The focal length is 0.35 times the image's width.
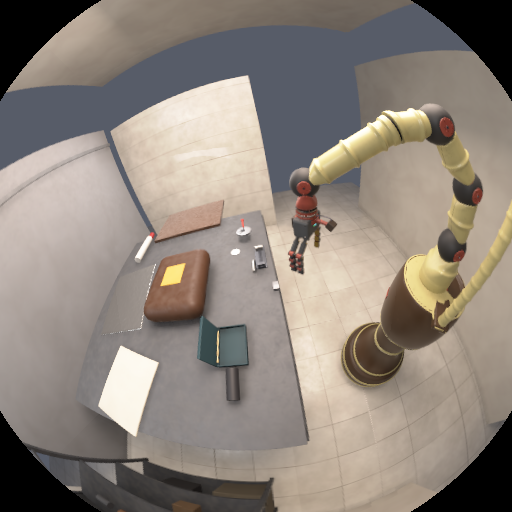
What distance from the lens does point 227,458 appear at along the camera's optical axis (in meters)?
0.71

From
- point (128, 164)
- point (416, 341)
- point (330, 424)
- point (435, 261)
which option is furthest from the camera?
point (128, 164)

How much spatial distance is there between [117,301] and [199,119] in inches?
83.78

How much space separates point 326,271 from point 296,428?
1667mm

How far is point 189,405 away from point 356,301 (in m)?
1.63

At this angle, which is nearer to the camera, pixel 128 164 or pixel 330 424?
pixel 330 424

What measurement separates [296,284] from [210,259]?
100.5 cm

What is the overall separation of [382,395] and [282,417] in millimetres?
1055

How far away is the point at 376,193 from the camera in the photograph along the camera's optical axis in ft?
6.99

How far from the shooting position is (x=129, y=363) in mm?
715

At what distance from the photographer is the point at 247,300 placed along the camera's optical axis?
0.95 m

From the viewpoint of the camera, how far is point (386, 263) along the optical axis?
69.83 inches

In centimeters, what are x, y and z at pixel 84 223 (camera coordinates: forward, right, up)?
(114.3, -163.3, 30.9)

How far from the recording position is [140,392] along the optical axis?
589 mm

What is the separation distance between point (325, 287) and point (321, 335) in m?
0.54

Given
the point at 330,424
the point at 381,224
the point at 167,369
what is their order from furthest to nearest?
the point at 381,224 → the point at 330,424 → the point at 167,369

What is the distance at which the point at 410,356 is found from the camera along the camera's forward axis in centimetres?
97.5

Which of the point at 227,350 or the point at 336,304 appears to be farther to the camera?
the point at 336,304

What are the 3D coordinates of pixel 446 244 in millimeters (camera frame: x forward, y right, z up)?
(358, 636, 38)

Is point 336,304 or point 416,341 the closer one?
point 416,341

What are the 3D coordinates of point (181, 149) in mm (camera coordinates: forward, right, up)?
(1886, -950, 1358)

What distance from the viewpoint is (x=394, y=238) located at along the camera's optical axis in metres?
1.96

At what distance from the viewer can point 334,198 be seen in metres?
3.12
